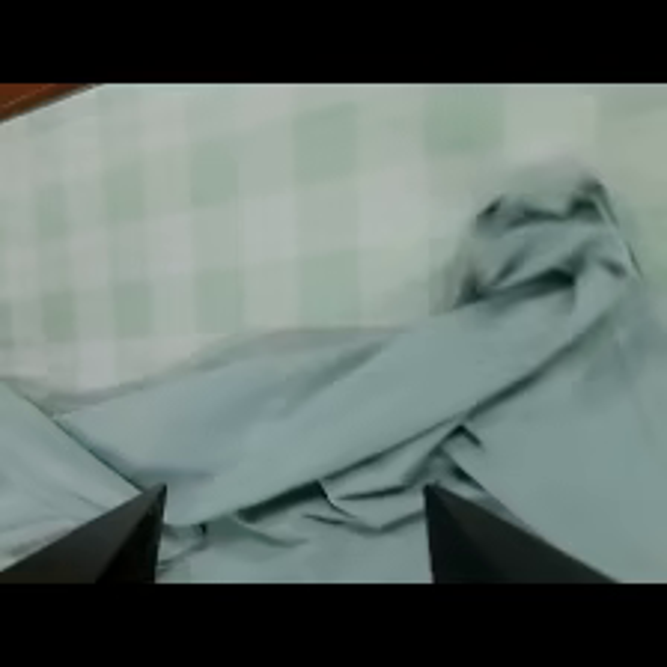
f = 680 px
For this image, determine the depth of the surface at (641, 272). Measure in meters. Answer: 0.301 m
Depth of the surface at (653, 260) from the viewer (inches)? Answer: 11.8 in
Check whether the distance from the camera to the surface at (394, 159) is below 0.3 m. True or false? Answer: false
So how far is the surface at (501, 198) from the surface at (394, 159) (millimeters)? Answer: 62 mm
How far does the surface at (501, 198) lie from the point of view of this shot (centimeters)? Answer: 33.1 cm
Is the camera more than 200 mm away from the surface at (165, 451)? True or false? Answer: true
